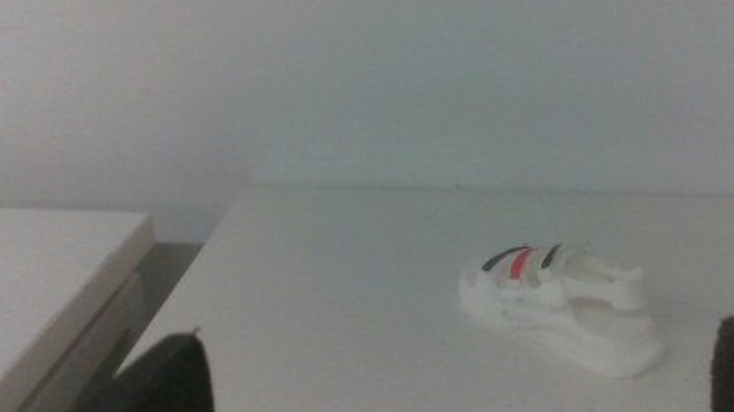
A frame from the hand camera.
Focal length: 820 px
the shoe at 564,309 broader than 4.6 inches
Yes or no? no
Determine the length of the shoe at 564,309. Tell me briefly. About 4.6 inches.
